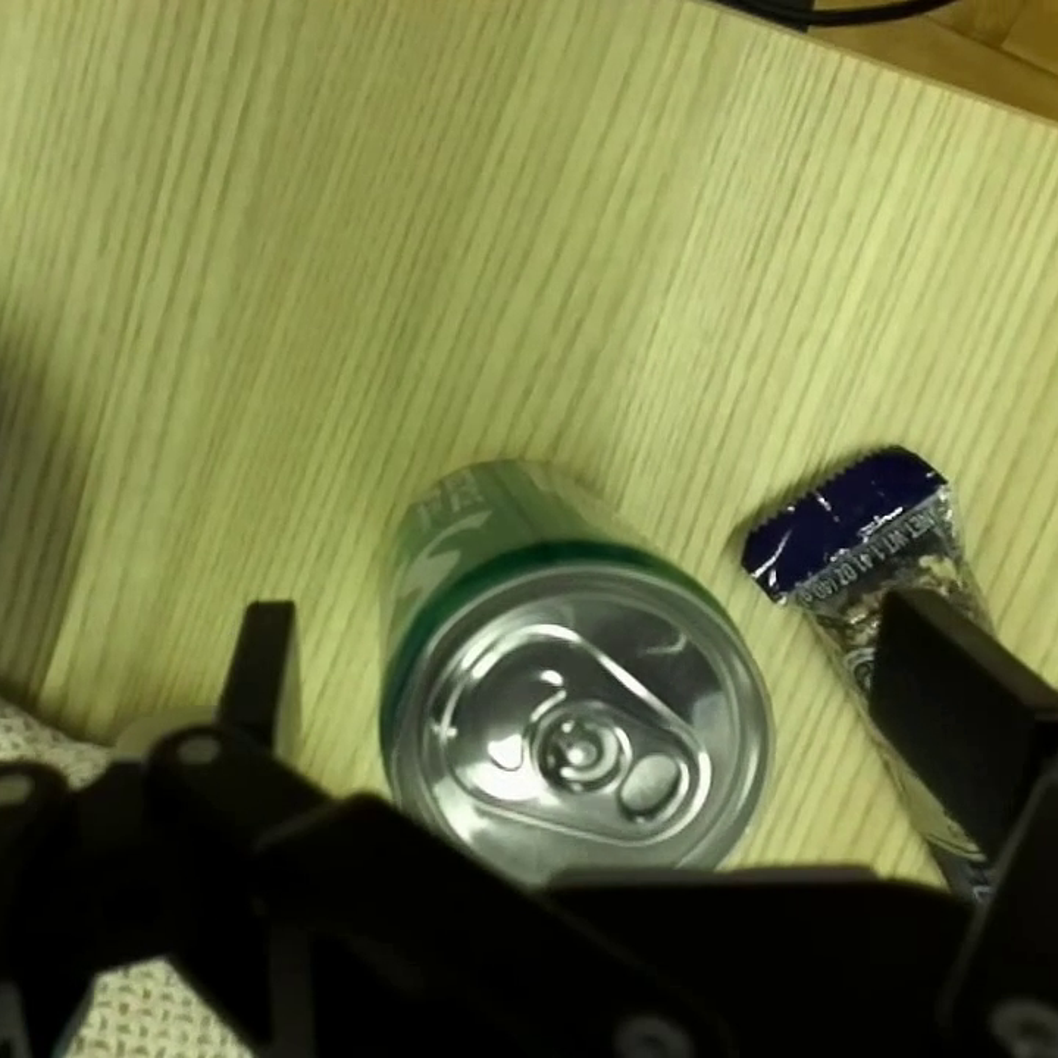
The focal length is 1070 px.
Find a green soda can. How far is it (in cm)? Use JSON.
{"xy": [575, 695], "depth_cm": 14.9}
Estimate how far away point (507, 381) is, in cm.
24.5
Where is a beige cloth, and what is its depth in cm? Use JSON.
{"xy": [150, 1004], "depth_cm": 21.8}
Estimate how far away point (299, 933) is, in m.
0.090
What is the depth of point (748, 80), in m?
0.232
